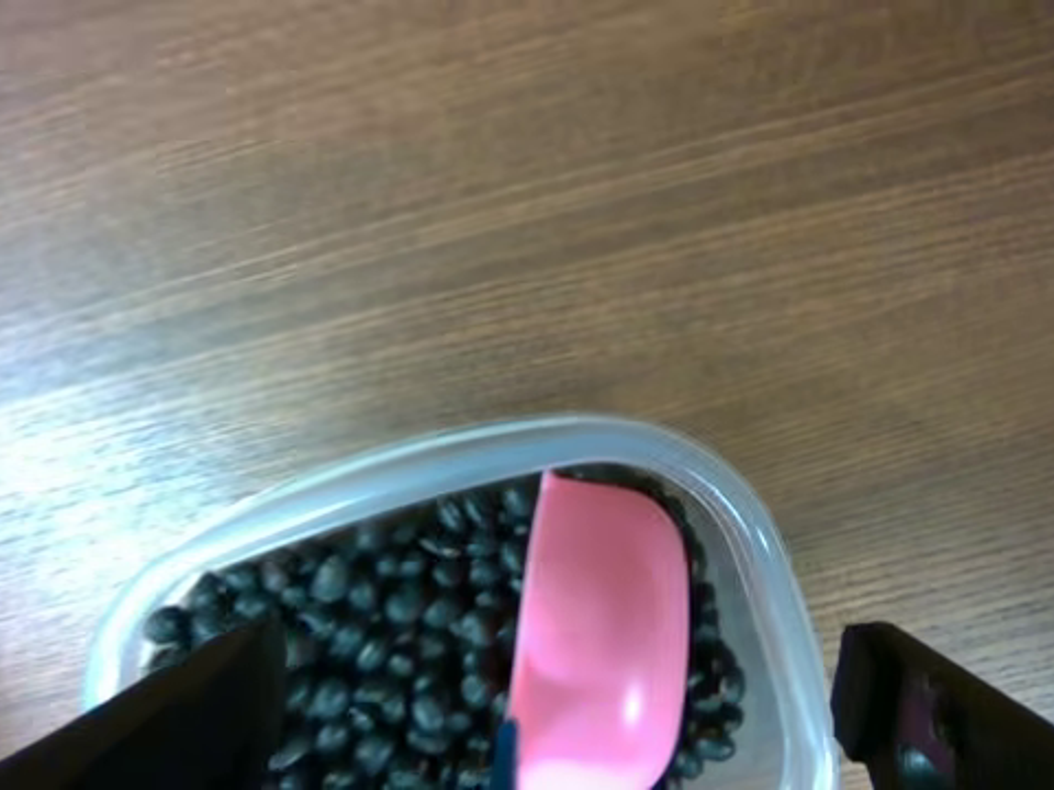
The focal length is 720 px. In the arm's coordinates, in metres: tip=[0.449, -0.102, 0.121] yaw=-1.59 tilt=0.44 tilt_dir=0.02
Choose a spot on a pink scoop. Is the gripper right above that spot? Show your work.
Pink scoop: at (604, 602)
Spot straight below the gripper: (576, 562)
Error right in the picture ~ 0.006 m
Error up in the picture ~ -0.008 m
Picture right, in the arm's axes = (cos(yaw), sin(yaw)) = (cos(-1.59), sin(-1.59)) = (-0.019, -1.000)
Picture up, in the arm's axes = (-sin(yaw), cos(yaw)) = (1.000, -0.019)
Move = error right * picture right + error up * picture up = 0.006 * (-0.019, -1.000) + (-0.008) * (1.000, -0.019) = (-0.008, -0.006) m
Goal = tip + move = (0.449, -0.102) + (-0.008, -0.006) = (0.441, -0.108) m
Distance to move = sqrt((-0.008)**2 + (-0.006)**2) = 0.010 m
Lined up (within 0.02 m)? 0.010 < 0.02, so yes
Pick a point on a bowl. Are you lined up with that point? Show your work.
Bowl: at (449, 461)
Spot straight below the gripper: (576, 562)
Error right in the picture ~ -0.027 m
Error up in the picture ~ 0.020 m
Picture right, in the arm's axes = (cos(yaw), sin(yaw)) = (cos(-1.59), sin(-1.59)) = (-0.019, -1.000)
Picture up, in the arm's axes = (-sin(yaw), cos(yaw)) = (1.000, -0.019)
Move = error right * picture right + error up * picture up = -0.027 * (-0.019, -1.000) + 0.020 * (1.000, -0.019) = (0.021, 0.027) m
Goal = tip + move = (0.449, -0.102) + (0.021, 0.027) = (0.470, -0.075) m
Distance to move = sqrt(0.021**2 + 0.027**2) = 0.034 m
Lined up (within 0.02 m)? 0.034 >= 0.02, so no
